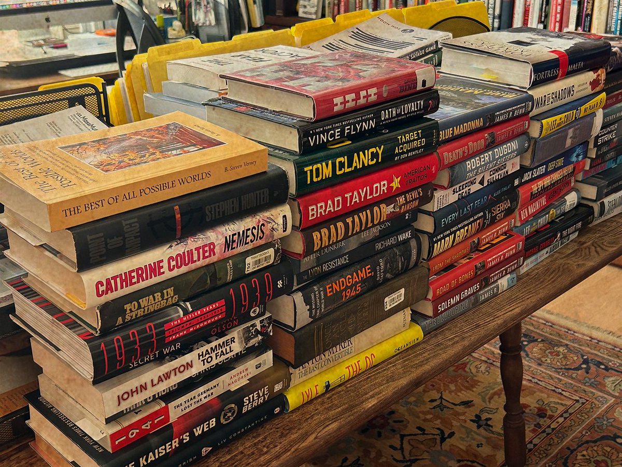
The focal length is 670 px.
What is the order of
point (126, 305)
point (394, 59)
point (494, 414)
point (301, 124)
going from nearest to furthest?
point (126, 305), point (301, 124), point (394, 59), point (494, 414)

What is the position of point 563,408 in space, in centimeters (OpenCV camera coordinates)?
(65, 45, 173)

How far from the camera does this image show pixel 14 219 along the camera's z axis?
624mm

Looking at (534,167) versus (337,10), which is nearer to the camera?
(534,167)

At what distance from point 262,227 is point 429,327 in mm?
365

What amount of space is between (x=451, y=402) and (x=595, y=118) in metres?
0.89

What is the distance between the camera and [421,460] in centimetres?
156

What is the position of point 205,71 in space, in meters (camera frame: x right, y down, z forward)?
(-0.14, -0.21, 0.88)

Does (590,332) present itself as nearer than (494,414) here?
No

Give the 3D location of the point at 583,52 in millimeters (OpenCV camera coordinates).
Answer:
(439, -291, 1080)

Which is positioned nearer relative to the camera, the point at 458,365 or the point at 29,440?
the point at 29,440

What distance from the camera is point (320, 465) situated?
158cm

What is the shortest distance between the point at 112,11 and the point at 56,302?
227 centimetres

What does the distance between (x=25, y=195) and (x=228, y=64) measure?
427 mm

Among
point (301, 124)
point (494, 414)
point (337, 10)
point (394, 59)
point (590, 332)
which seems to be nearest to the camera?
point (301, 124)

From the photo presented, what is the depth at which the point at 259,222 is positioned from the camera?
26.8 inches

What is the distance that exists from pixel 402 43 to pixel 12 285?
0.80m

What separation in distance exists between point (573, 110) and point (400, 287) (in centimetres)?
47

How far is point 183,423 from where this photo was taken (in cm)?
67

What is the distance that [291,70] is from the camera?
31.4 inches

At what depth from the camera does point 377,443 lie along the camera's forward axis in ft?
5.35

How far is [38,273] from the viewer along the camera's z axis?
62 cm

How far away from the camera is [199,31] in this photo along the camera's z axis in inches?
115
